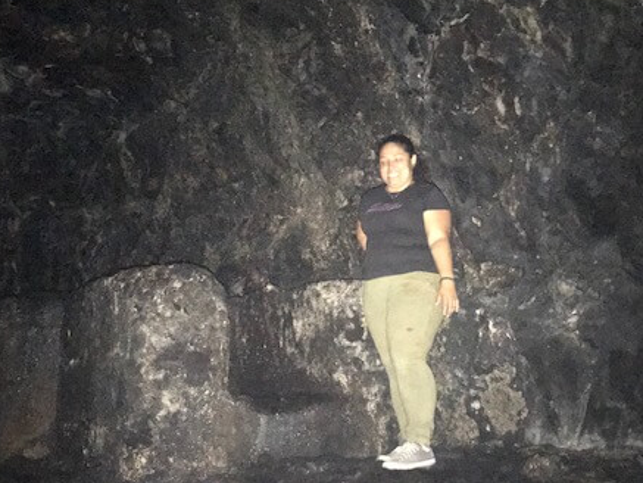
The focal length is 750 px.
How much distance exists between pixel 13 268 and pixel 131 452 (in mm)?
2690

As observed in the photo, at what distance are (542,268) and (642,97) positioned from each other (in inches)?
46.7

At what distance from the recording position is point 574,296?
432 cm

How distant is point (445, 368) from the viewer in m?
4.92

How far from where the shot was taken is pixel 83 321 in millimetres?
4533

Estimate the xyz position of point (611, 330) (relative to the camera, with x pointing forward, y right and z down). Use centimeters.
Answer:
(417, 162, 50)

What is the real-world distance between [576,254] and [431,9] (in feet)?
5.27

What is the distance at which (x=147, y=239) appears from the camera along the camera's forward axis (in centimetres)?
578

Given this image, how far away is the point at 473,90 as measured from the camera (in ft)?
14.1

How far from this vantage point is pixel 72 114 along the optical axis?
5.94 meters

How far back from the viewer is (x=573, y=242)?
423 centimetres

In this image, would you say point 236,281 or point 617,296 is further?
point 236,281

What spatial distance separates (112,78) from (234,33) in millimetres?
1116

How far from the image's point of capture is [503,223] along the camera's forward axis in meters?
4.51

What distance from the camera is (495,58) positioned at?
4.10 metres

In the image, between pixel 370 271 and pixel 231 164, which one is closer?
pixel 370 271

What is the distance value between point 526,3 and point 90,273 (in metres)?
3.86

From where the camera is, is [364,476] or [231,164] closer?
[364,476]

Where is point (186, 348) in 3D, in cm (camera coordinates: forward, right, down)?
(435, -77, 61)

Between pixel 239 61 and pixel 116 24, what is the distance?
0.88 metres

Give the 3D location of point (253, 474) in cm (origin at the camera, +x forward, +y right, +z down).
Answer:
(431, -38, 132)
